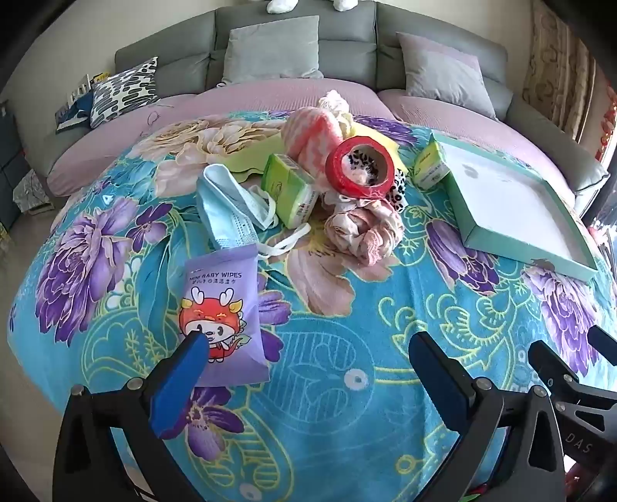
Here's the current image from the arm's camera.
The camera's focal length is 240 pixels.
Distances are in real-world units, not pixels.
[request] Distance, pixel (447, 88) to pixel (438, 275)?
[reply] around 873mm
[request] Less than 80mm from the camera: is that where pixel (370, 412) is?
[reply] no
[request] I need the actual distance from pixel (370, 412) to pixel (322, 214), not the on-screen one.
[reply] around 174mm
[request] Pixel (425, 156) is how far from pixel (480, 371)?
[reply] around 250mm
